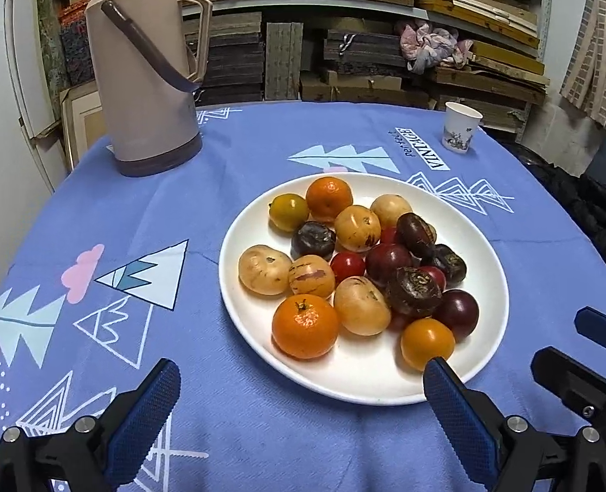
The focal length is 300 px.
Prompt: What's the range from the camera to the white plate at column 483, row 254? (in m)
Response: 0.265 metres

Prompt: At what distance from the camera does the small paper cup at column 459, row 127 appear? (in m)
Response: 0.467 metres

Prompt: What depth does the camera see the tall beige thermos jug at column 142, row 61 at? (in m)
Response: 0.313 metres

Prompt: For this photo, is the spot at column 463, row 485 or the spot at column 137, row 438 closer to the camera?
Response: the spot at column 137, row 438

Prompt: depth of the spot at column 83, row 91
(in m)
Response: 1.011 metres

